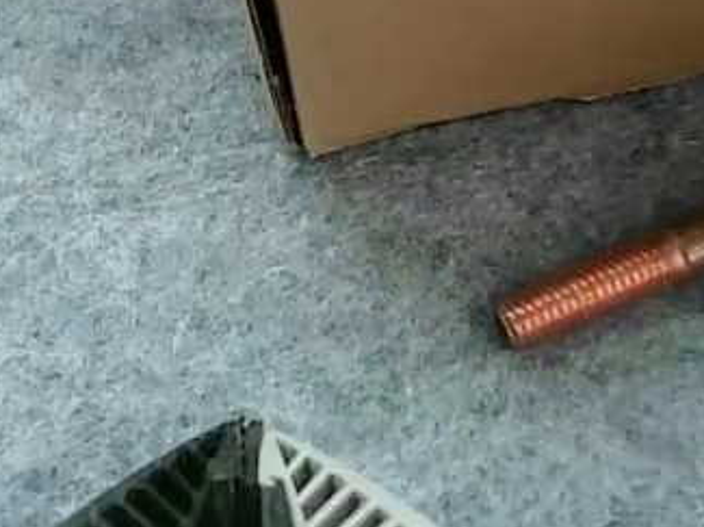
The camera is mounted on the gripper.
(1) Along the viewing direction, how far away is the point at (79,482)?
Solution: Roughly 15.2 centimeters
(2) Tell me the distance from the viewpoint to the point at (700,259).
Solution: Roughly 15.3 centimeters
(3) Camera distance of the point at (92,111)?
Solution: Roughly 18.0 centimeters
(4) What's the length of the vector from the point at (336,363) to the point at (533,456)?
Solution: Roughly 3.4 centimeters
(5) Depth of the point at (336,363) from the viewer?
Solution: Roughly 15.8 centimeters
